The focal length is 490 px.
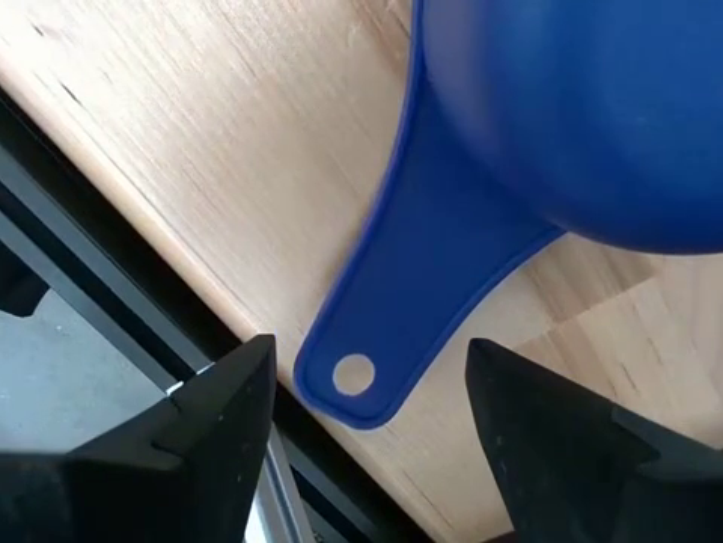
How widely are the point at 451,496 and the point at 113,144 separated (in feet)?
0.458

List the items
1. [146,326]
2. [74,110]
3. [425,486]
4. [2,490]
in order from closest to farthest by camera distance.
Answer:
[2,490] → [74,110] → [146,326] → [425,486]

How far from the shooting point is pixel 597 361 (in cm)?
13.3

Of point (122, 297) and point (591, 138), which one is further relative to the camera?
point (122, 297)

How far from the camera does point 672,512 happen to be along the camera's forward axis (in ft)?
0.178

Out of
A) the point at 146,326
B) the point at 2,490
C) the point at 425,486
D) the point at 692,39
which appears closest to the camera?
the point at 2,490

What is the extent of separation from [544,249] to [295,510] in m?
0.090

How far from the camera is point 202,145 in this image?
106mm

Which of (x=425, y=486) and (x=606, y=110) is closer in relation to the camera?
(x=606, y=110)

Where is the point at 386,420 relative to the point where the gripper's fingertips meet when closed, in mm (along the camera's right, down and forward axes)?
(5, 18, 11)

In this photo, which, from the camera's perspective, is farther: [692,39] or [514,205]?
[514,205]

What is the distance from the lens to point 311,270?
12.0cm

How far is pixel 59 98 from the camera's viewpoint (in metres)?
0.101

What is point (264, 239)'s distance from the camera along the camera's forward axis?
116 mm

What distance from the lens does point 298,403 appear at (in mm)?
141

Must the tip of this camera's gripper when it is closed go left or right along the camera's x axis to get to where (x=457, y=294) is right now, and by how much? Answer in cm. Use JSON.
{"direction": "right", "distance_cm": 2.1}

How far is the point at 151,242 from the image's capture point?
117 millimetres

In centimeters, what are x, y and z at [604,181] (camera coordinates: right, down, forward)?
(3.2, -1.2, 6.7)

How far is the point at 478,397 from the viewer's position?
100 mm

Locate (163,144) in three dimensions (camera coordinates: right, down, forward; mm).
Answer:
(-44, -28, 105)

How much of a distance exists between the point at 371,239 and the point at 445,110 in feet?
0.104

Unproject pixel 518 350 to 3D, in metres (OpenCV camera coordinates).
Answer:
(0.041, 0.021, 0.131)

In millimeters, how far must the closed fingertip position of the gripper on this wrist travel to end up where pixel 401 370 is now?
14

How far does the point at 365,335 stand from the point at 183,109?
6.5cm

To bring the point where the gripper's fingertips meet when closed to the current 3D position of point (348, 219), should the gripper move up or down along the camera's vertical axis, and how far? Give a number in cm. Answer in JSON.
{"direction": "up", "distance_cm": 3.0}

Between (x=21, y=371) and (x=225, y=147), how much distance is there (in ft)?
3.500

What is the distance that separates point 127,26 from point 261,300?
68 mm
